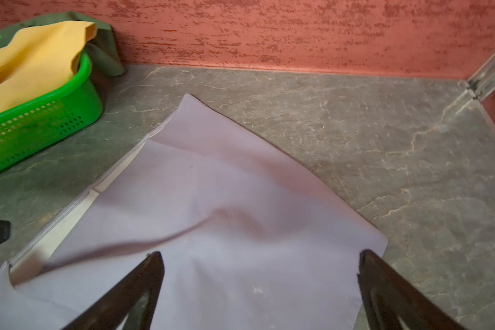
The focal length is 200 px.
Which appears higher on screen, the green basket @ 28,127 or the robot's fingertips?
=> the green basket @ 28,127
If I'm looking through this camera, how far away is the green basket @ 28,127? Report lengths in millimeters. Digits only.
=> 314
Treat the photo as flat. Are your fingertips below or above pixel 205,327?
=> above
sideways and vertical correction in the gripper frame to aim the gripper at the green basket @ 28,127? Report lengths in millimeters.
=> left by 368, down by 21
